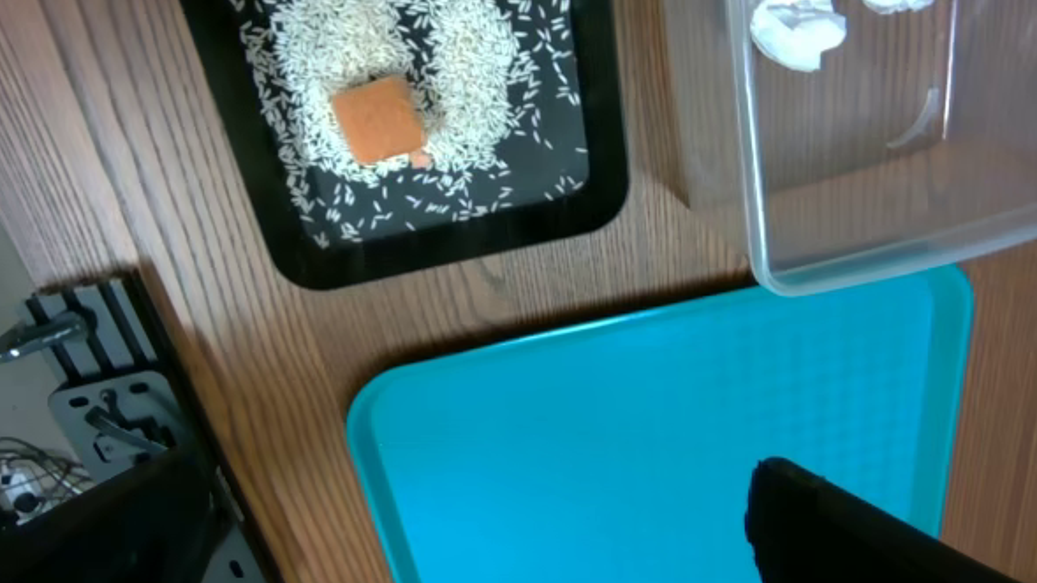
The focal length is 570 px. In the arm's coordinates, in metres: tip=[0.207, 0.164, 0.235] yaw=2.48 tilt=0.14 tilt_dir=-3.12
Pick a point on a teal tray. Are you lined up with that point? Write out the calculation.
Teal tray: pixel (560, 448)
Spot straight below the gripper: (430, 183)
Gap right in the picture: about 0.085 m
Gap up in the picture: about -0.186 m
Picture right, in the arm's axes = (cos(yaw), sin(yaw)) = (cos(2.48), sin(2.48)) = (-0.789, 0.614)
Picture up, in the arm's axes = (-sin(yaw), cos(yaw)) = (-0.614, -0.789)
Move = gap right * picture right + gap up * picture up = 0.085 * (-0.789, 0.614) + (-0.186) * (-0.614, -0.789) = (0.047, 0.199) m
Target = tip + move = (0.207, 0.164) + (0.047, 0.199) = (0.254, 0.363) m
Distance to move = sqrt(0.047^2 + 0.199^2) = 0.204 m
Lined up (within 0.02 m)? 0.204 >= 0.02, so no
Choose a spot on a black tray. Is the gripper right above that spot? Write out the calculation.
Black tray: pixel (323, 268)
Spot straight below the gripper: (430, 183)
Gap right in the picture: about -0.062 m
Gap up in the picture: about -0.046 m
Picture right, in the arm's axes = (cos(yaw), sin(yaw)) = (cos(2.48), sin(2.48)) = (-0.789, 0.614)
Picture up, in the arm's axes = (-sin(yaw), cos(yaw)) = (-0.614, -0.789)
Move = gap right * picture right + gap up * picture up = -0.062 * (-0.789, 0.614) + (-0.046) * (-0.614, -0.789) = (0.077, -0.002) m
Target = tip + move = (0.207, 0.164) + (0.077, -0.002) = (0.284, 0.162) m
Distance to move = sqrt(0.077^2 + (-0.002)^2) = 0.077 m
Lined up (within 0.02 m)? 0.077 >= 0.02, so no
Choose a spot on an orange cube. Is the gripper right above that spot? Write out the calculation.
Orange cube: pixel (377, 117)
Spot straight below the gripper: (430, 183)
Gap right in the picture: about -0.026 m
Gap up in the picture: about 0.038 m
Picture right, in the arm's axes = (cos(yaw), sin(yaw)) = (cos(2.48), sin(2.48)) = (-0.789, 0.614)
Picture up, in the arm's axes = (-sin(yaw), cos(yaw)) = (-0.614, -0.789)
Move = gap right * picture right + gap up * picture up = -0.026 * (-0.789, 0.614) + 0.038 * (-0.614, -0.789) = (-0.003, -0.046) m
Target = tip + move = (0.207, 0.164) + (-0.003, -0.046) = (0.204, 0.118) m
Distance to move = sqrt((-0.003)^2 + (-0.046)^2) = 0.046 m
Lined up (within 0.02 m)? 0.046 >= 0.02, so no
